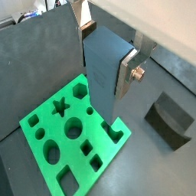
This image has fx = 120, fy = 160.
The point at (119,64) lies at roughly 11.7 cm from the camera.
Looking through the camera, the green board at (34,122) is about 36.8 cm away.
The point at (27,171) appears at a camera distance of 33.0 cm.
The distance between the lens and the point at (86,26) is 13.4 cm.
